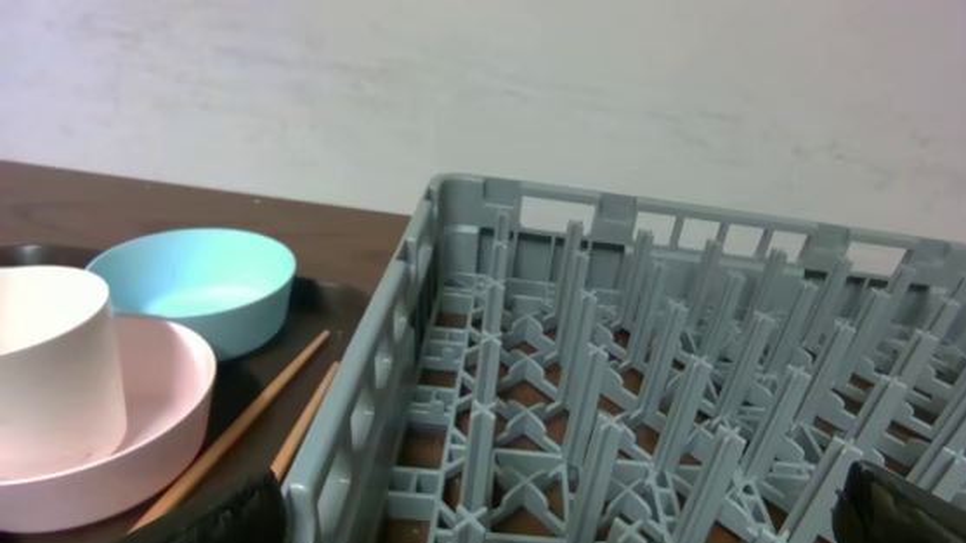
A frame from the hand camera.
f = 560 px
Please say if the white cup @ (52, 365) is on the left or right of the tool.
left
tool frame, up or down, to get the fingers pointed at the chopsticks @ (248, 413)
down
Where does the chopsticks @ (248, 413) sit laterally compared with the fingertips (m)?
left 0.175 m
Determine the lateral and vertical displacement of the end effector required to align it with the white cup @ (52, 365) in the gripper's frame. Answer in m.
left 0.201 m, down 0.042 m
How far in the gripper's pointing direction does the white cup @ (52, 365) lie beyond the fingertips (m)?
0.121 m
